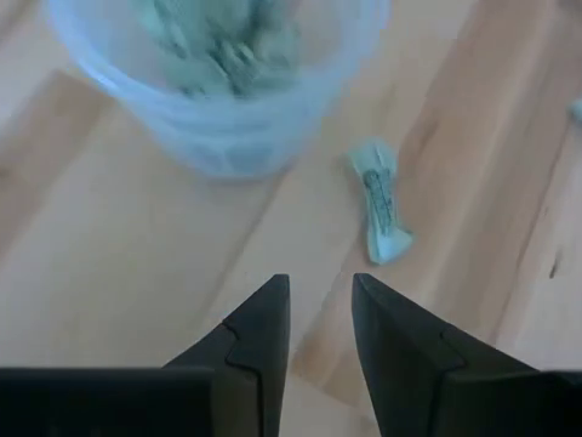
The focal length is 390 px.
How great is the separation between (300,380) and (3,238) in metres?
0.149

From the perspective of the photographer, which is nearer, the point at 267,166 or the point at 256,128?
the point at 256,128

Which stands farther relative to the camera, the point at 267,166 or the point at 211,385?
the point at 267,166

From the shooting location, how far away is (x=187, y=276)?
0.587 feet

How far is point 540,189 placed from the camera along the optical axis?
0.206 m

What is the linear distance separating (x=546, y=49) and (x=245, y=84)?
7.36 inches

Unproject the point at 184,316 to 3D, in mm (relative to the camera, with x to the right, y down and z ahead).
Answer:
(-47, 44, 174)

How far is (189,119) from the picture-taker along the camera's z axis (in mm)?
115

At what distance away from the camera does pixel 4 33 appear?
206 mm

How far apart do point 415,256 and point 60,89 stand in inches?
7.80

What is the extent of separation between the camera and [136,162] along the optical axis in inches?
7.56

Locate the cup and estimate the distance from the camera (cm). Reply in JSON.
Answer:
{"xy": [232, 136], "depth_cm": 13.2}

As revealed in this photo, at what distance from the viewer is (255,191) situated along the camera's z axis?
193 millimetres

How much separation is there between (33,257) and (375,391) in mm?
163

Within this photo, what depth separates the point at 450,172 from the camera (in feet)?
0.672

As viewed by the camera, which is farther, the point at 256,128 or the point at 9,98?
the point at 9,98

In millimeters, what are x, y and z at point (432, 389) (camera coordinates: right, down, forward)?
(22, 27, 62)

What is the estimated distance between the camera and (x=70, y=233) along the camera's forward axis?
0.180 m
